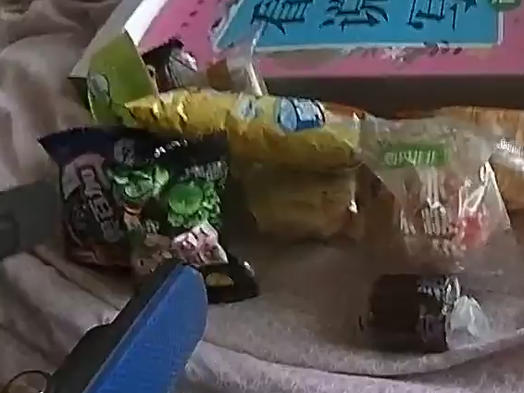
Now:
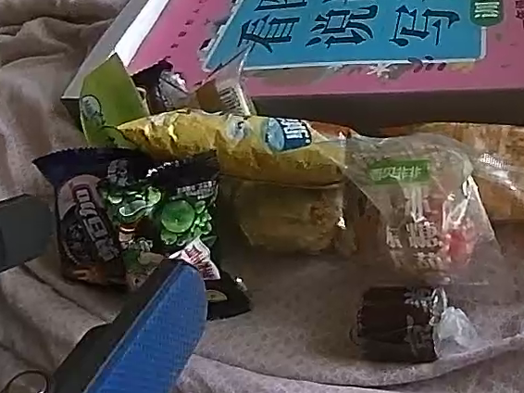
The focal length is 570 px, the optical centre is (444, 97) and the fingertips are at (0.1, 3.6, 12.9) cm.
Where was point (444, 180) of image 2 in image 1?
[461, 166]
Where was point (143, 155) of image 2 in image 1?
[150, 135]
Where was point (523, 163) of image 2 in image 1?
out of view
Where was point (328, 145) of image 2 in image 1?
[341, 127]
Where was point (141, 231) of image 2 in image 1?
[147, 212]
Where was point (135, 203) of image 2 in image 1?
[142, 183]
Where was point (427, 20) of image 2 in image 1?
[443, 4]
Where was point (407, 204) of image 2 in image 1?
[423, 189]
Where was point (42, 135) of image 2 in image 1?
[48, 114]
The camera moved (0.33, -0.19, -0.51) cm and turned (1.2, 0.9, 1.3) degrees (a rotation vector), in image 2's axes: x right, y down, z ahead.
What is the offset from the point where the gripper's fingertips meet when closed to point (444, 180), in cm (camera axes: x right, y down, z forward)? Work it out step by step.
In image 1: (461, 166)
Lens distortion: small
With the camera's turn undone = (461, 166) rotated by (-1.2, -0.9, -1.3) degrees = (454, 178)
Shift in x = 454 - 444 = 10 px
Pixels from centre = 454 - 444 = 10 px
Depth = (focal length * move right - pixels from centre * move ahead) / shift = (570 * 0.33 - 10 * (-0.51)) / 10 = (188.1 - (-5.1)) / 10 = 193.2 / 10 = 19.3 cm
Right of the camera = (x - centre x) * depth / focal length = (444 - 444) * 19.3 / 570 = 0.0 cm
Down from the camera = (y - centre y) * depth / focal length = (180 - 97) * 19.3 / 570 = 2.8 cm
Offset = (right, down, depth) - fingertips = (0.0, 2.8, 19.3) - (0.1, 3.6, 12.9) = (-0.1, -0.8, 6.4) cm
Between the fingers? no
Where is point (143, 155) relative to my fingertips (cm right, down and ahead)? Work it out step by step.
In image 1: (150, 135)
Lens distortion: too large to triangulate
Depth by eye ≈ 21.5 cm
Right of the camera ≈ -12.7 cm
Down from the camera ≈ 2.4 cm
Offset = (right, down, depth) - fingertips = (-12.7, 2.4, 21.5) - (0.1, 3.6, 12.9) = (-12.8, -1.2, 8.6) cm
Between the fingers? no
